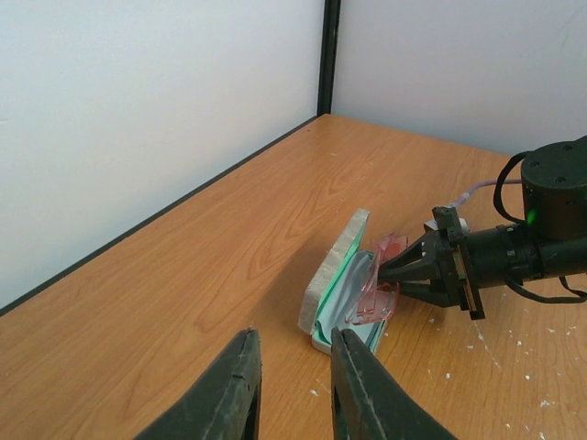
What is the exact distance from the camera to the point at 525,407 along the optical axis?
331 millimetres

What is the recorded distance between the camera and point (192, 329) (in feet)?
1.290

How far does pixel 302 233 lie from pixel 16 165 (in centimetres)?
35.7

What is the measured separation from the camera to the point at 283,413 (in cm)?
32.3

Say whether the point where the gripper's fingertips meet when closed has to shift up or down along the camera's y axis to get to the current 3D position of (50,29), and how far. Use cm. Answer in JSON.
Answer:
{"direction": "up", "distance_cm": 23.5}

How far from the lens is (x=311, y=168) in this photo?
0.699m

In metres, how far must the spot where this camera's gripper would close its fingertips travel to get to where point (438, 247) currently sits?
0.277

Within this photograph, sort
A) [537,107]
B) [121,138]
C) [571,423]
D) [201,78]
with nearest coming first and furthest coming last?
1. [571,423]
2. [121,138]
3. [201,78]
4. [537,107]

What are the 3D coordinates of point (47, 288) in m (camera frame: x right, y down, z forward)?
(-0.298, 0.082, 0.435)

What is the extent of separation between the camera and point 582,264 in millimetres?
306

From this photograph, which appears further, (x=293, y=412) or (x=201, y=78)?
(x=201, y=78)

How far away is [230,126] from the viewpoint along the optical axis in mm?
679

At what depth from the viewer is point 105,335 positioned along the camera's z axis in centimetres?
38.4

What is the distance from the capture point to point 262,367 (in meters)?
0.360

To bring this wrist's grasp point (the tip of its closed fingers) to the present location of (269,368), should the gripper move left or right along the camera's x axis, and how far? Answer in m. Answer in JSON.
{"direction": "left", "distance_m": 0.023}

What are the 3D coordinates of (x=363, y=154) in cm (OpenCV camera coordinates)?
(15.4, -14.0, 75.4)

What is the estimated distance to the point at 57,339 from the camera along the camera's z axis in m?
0.377

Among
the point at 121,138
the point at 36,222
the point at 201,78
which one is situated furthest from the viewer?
the point at 201,78

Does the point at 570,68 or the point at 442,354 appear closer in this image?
the point at 442,354

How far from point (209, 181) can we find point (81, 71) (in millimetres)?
294

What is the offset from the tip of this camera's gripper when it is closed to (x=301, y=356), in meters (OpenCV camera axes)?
(0.010, 0.105, 0.275)

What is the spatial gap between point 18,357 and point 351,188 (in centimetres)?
51.6

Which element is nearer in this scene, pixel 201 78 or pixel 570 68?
pixel 201 78

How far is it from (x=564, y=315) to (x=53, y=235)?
63.0 cm

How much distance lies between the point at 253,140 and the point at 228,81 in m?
0.150

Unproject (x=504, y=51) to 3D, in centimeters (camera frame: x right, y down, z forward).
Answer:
(43.1, -34.0, 71.3)

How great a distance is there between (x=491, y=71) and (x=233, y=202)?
1.975ft
